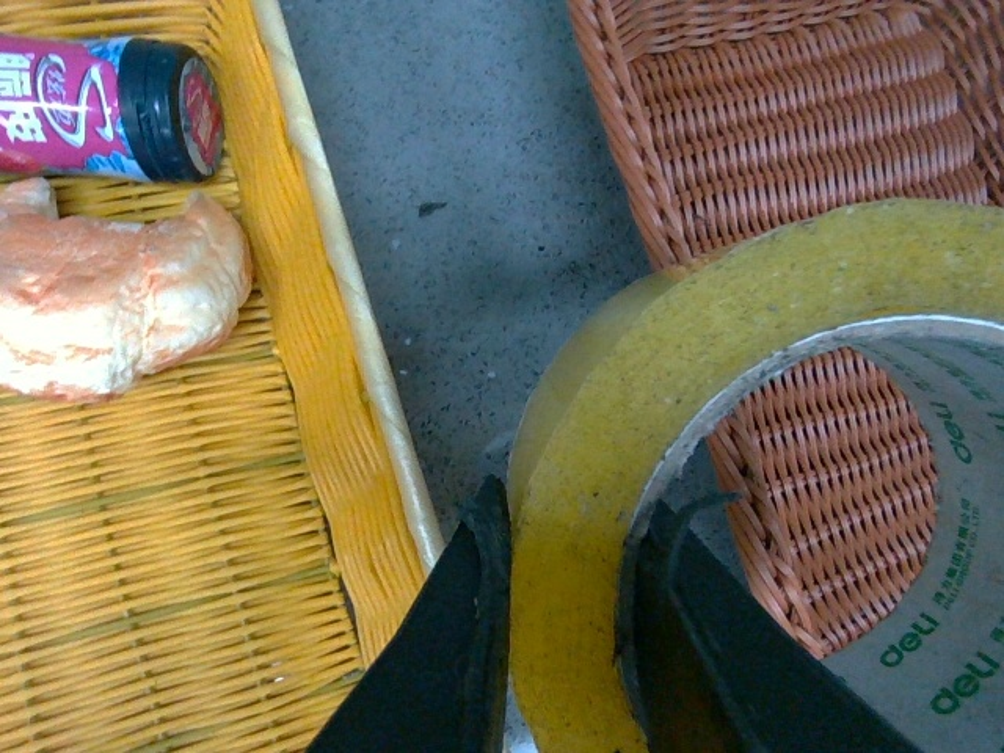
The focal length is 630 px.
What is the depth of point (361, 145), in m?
0.27
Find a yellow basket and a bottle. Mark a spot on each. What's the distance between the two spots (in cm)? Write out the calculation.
Yellow basket: pixel (157, 549), depth ≈ 22.9 cm
Bottle: pixel (87, 110), depth ≈ 20.6 cm
Offset in the image plane ≈ 15.2 cm
Depth offset = 22.9 − 20.6 = 2.3 cm
Total distance = √(offset in the image plane² + depth offset²) = √(15.2² + 2.3²) = 15.4 cm
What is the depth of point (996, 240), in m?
0.08
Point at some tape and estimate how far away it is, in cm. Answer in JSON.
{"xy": [581, 502], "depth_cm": 8.3}
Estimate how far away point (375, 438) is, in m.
0.19
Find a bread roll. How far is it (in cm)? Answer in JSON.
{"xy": [110, 306], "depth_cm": 19.5}
